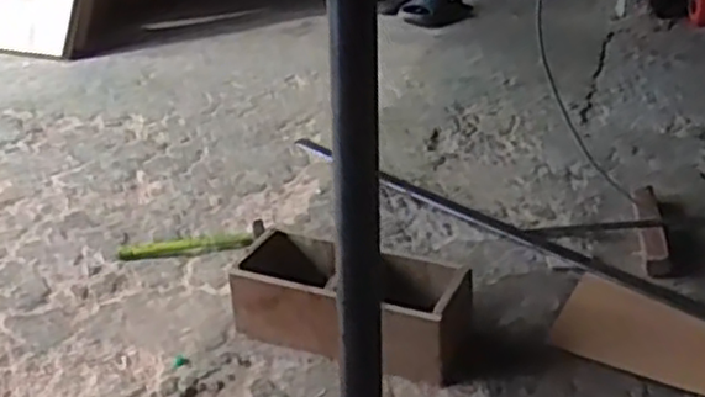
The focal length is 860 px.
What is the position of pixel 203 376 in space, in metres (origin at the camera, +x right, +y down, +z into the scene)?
(-0.191, 0.228, 1.104)

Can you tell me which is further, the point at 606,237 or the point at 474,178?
the point at 474,178

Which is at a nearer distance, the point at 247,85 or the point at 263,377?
the point at 263,377

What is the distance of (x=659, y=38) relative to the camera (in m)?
2.127

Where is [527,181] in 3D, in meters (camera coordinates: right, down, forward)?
(0.312, -0.030, 1.517)

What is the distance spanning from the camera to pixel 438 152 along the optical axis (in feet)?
5.371

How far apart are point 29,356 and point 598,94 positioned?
1276 mm

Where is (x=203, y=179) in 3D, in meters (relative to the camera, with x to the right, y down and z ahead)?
(-0.278, -0.036, 1.604)

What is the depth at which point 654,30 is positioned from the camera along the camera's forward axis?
6.991ft

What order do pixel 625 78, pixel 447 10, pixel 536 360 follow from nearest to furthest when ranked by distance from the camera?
pixel 536 360
pixel 625 78
pixel 447 10

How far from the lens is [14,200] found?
1.546 meters

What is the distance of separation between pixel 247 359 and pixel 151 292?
0.781 ft

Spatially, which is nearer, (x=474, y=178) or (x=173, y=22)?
(x=474, y=178)

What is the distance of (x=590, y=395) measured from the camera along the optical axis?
1.017m

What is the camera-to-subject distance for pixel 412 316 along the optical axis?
1016 millimetres

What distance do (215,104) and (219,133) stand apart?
0.480ft

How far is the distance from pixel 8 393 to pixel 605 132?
1.178 m

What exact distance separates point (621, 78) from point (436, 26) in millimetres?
540

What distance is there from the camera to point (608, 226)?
1.344 meters

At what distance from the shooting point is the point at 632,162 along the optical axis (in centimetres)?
157.3

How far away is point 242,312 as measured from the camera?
1.137 m

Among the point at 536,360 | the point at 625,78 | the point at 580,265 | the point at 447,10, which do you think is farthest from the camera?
the point at 447,10

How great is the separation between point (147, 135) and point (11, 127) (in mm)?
303
